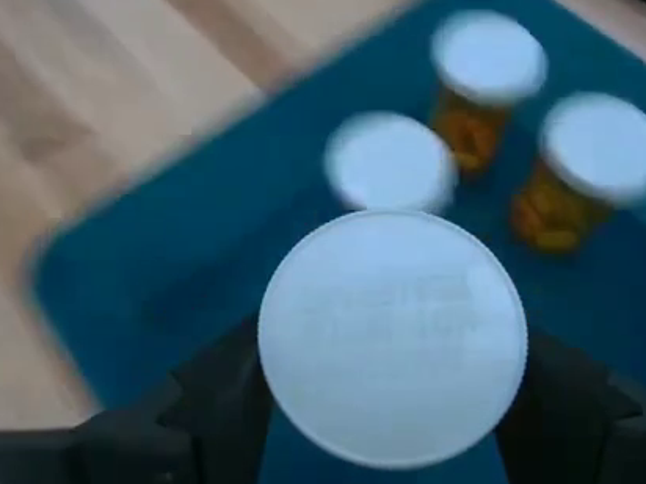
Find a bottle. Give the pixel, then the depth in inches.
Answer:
(391, 335), 3.3 inches
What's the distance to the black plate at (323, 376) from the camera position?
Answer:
The camera can't see the black plate from here.
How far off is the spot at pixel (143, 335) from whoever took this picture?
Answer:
approximately 9.6 inches
